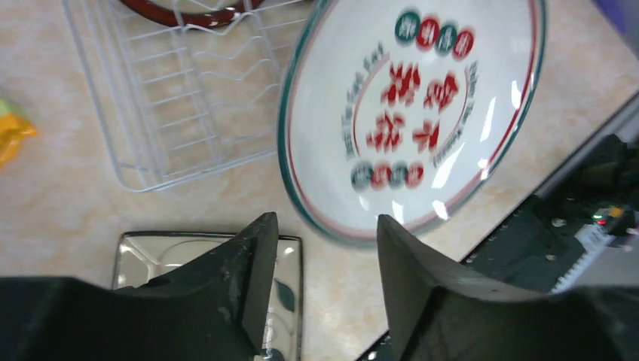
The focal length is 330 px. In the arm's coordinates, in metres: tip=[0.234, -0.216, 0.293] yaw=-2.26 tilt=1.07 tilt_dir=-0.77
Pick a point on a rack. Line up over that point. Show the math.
Rack: pixel (182, 80)
Where the gripper would land: (311, 228)
Error right in the picture ≈ -0.148 m
Error up in the picture ≈ 0.200 m
Picture right, in the arm's axes = (cos(yaw), sin(yaw)) = (cos(-2.26), sin(-2.26)) = (-0.636, -0.772)
Picture up, in the arm's axes = (-sin(yaw), cos(yaw)) = (0.772, -0.636)
Move = error right × picture right + error up × picture up = -0.148 × (-0.636, -0.772) + 0.200 × (0.772, -0.636) = (0.249, -0.013) m
Goal = tip + move = (0.234, -0.216) + (0.249, -0.013) = (0.483, -0.229) m
Distance to move = √(0.249² + (-0.013)²) = 0.249 m
Lined up before moving (within 0.02 m)? 0.249 ≥ 0.02, so no
